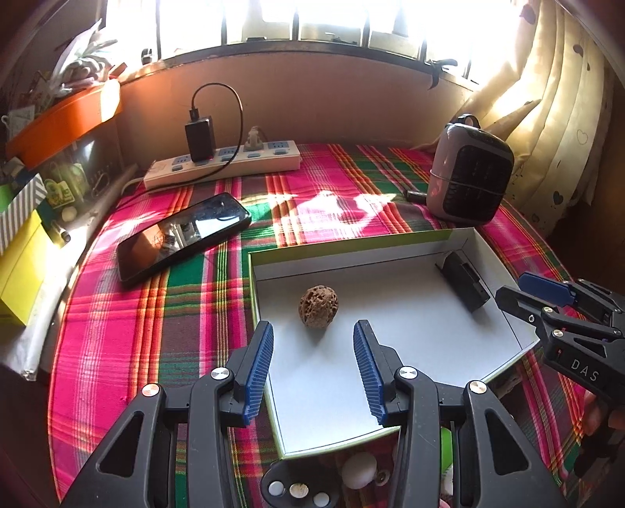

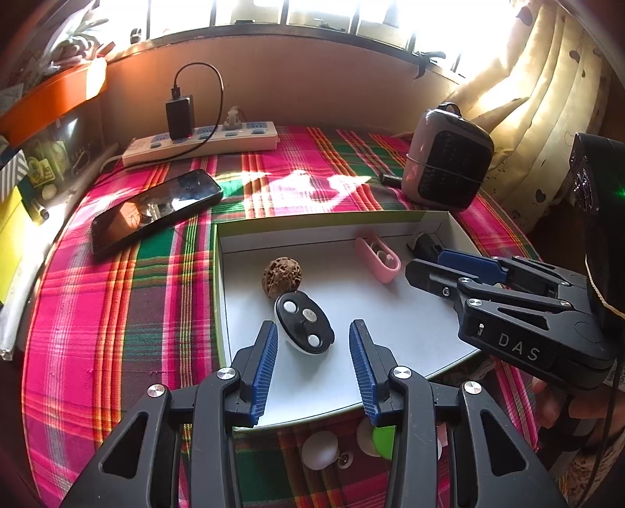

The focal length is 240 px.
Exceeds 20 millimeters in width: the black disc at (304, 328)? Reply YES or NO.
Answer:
YES
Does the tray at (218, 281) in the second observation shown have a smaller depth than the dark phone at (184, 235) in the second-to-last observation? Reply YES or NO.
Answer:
YES
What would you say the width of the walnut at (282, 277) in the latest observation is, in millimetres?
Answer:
30 millimeters
